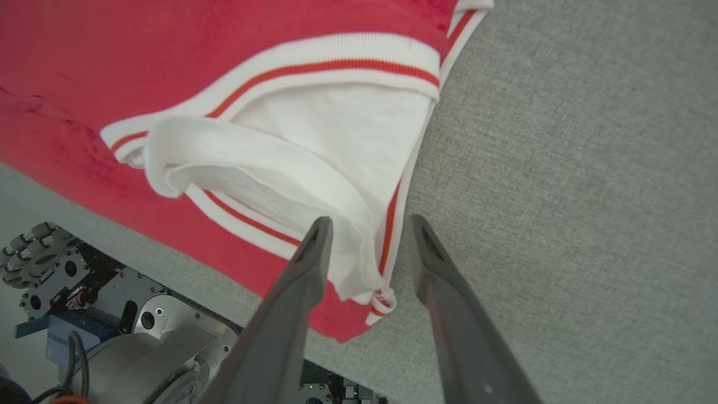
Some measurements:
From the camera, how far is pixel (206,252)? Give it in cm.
15.9 centimetres.

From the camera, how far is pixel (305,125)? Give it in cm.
12.2 centimetres.

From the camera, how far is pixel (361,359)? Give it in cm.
15.5 centimetres.

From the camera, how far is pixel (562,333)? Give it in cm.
13.6 centimetres.

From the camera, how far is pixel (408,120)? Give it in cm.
11.4 centimetres.

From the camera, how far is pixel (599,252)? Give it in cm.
12.9 centimetres.

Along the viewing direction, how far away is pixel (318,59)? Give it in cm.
11.1 centimetres.

